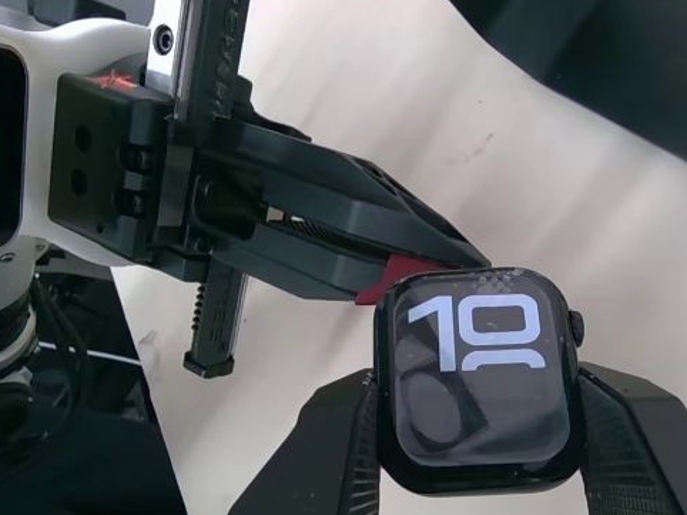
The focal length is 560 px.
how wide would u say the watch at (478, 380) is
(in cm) 3.3 cm
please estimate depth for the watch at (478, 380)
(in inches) 3.7 in
